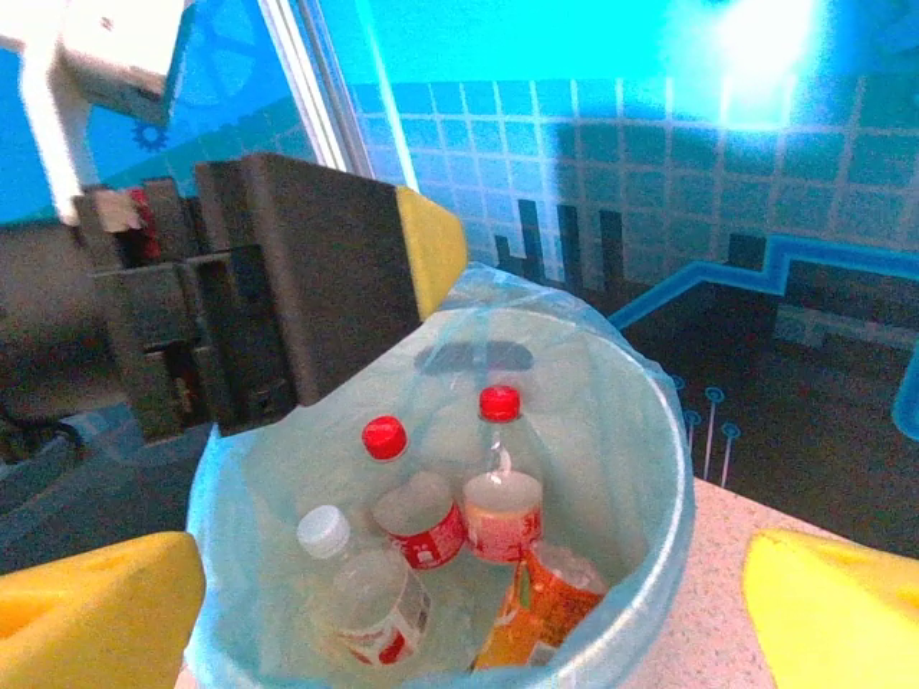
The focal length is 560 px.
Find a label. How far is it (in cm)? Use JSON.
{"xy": [435, 546], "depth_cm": 43.2}
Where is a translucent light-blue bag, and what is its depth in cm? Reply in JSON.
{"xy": [600, 405], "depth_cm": 36.1}
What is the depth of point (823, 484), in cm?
49.6
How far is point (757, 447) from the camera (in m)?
0.521
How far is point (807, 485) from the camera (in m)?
0.509
